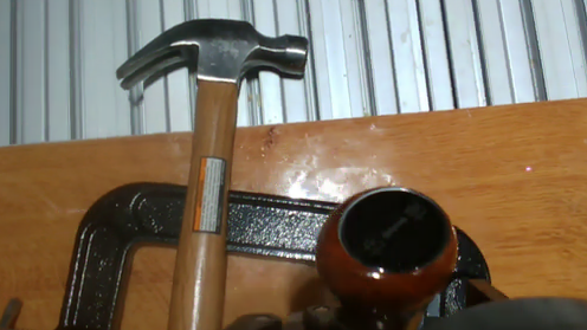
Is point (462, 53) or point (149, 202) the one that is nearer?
point (149, 202)

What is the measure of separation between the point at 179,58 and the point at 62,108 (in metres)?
0.102

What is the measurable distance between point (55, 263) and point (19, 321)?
4.9 centimetres

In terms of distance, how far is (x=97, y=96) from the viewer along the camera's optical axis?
0.435 meters

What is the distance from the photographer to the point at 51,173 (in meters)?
0.423

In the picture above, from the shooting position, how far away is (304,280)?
0.407 meters

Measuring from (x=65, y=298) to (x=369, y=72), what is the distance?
284mm

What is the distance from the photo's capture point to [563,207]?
0.416m

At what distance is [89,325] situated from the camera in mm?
371

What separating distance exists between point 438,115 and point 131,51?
0.831 feet

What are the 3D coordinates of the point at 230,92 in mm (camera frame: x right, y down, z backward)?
(-48, -55, -407)

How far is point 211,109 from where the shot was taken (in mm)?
399

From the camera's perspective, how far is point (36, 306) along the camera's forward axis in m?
0.407

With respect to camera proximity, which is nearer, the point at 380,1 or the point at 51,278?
the point at 51,278

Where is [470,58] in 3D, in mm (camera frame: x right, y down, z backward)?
(146, -88, -438)

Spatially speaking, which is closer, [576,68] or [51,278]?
[51,278]

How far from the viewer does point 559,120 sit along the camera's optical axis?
0.427m

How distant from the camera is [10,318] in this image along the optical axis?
0.401 meters

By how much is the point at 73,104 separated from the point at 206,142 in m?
0.124

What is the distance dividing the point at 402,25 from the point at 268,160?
15.9cm

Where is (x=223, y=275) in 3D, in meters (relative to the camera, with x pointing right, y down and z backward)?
(-0.050, 0.078, -0.379)
